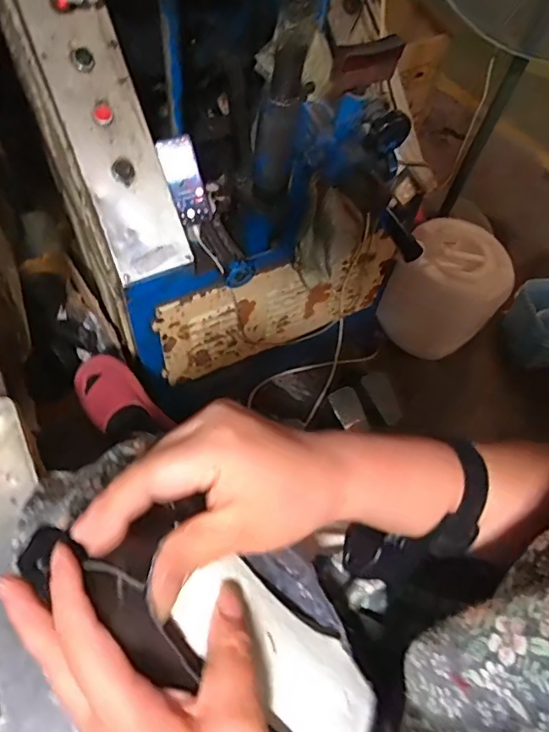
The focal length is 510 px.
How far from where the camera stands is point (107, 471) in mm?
452

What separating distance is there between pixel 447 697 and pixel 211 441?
197 mm

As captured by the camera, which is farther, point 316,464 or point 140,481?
point 316,464

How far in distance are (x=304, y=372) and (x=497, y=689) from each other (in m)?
1.188

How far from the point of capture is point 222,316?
1.023 metres

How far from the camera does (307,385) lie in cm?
145.3

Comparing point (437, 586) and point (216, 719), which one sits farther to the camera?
point (437, 586)

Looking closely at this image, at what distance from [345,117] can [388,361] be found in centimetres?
102.7

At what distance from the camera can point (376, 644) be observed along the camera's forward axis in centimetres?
41.8

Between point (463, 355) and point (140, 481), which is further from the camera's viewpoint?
point (463, 355)

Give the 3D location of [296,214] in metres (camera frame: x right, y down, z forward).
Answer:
(0.041, -0.291, 0.924)

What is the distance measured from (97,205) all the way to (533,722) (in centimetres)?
79.7

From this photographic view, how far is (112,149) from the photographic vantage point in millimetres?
788

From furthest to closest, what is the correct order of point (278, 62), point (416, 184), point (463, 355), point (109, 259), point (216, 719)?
point (463, 355), point (416, 184), point (109, 259), point (278, 62), point (216, 719)

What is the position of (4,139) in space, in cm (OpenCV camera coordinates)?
(-82.1, -70.2, 147.8)

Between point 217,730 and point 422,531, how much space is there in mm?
163

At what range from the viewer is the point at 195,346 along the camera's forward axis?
106.1 cm

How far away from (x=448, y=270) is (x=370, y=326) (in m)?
0.289

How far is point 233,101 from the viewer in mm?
944

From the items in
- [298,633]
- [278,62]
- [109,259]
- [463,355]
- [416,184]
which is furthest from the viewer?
[463,355]

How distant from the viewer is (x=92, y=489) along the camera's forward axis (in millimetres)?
434

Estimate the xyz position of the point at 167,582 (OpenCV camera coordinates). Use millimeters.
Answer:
(-47, 91, 240)

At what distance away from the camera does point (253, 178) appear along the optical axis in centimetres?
90.5
